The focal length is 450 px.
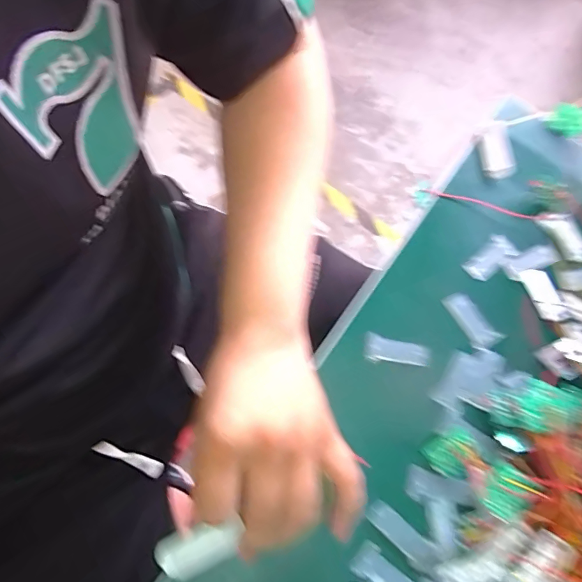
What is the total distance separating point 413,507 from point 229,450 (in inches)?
6.19

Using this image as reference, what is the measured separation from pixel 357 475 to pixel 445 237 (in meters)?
0.23

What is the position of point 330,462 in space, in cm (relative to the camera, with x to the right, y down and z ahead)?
(2.6, 11.0, 29.1)

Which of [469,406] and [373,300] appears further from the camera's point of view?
[373,300]

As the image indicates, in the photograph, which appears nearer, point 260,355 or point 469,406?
point 260,355

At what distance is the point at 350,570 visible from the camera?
1.036ft

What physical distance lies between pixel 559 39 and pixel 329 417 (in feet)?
5.89

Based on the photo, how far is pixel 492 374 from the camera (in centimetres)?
36.9

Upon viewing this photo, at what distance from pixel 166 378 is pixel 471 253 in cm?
32.0

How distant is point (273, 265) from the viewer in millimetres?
328

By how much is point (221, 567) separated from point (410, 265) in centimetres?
27.8

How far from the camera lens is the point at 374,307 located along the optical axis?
1.312 feet

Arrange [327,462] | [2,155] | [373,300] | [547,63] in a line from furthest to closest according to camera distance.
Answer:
[547,63]
[373,300]
[327,462]
[2,155]

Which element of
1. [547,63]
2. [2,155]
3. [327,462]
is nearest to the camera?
[2,155]

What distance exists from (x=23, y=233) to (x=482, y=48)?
1.72 metres

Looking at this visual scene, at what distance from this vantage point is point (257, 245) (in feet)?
1.08

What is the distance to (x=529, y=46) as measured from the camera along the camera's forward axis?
152.5cm

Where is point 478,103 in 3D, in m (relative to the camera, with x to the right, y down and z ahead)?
(0.576, -0.576, 1.389)

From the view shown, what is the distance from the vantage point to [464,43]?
1.54m

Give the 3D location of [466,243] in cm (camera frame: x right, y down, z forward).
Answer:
(16.0, -4.3, 41.3)

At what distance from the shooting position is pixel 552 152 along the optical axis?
455mm

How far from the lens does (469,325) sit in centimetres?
38.4

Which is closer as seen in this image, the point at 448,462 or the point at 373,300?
the point at 448,462
